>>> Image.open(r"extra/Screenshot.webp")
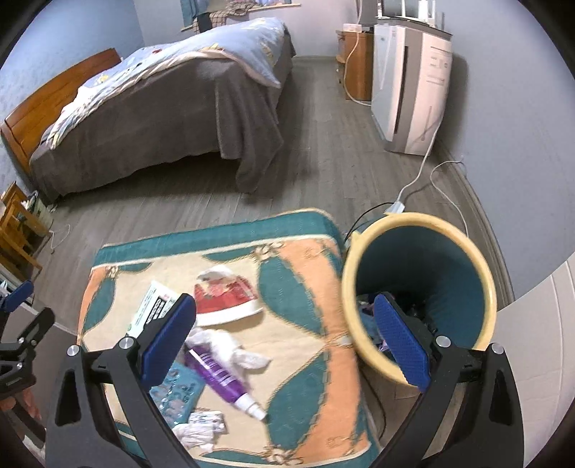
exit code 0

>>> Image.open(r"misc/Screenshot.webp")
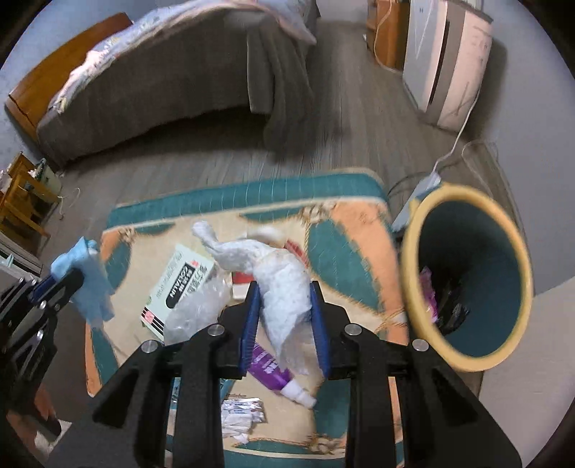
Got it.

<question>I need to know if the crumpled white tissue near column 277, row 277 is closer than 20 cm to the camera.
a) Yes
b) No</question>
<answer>a</answer>
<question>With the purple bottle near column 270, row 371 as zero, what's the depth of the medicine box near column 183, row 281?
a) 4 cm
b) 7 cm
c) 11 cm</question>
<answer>b</answer>
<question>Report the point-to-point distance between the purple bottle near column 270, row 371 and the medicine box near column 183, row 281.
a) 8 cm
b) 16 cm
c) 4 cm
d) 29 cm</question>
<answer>b</answer>
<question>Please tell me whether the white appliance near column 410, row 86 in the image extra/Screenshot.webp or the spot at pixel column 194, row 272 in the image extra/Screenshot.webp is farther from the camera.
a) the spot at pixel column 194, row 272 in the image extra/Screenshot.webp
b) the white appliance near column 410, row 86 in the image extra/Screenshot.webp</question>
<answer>b</answer>
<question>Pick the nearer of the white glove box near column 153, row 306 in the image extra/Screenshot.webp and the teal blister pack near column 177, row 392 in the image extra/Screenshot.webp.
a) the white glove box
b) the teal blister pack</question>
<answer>b</answer>
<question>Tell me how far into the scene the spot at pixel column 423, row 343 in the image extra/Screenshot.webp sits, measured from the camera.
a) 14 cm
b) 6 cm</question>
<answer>b</answer>
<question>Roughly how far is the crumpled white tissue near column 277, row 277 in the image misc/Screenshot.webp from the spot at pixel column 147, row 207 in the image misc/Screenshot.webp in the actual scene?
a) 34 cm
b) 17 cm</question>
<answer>a</answer>
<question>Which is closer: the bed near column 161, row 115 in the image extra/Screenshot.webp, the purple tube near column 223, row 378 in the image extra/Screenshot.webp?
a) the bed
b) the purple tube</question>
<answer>b</answer>
